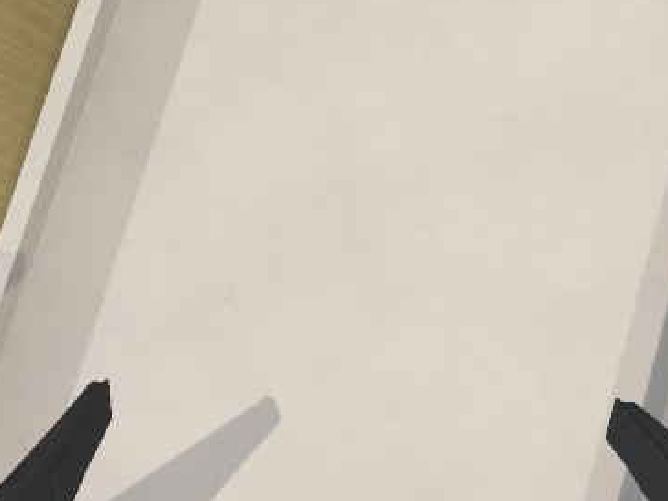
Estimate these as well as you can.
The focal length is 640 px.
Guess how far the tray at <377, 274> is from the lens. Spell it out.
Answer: twenty-three centimetres
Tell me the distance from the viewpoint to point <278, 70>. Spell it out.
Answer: twenty-four centimetres
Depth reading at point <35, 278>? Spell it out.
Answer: twenty-three centimetres
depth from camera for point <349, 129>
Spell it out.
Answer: twenty-four centimetres
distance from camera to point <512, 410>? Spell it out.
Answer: twenty-three centimetres
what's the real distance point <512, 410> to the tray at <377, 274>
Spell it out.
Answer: seven centimetres
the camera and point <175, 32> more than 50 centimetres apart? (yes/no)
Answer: no
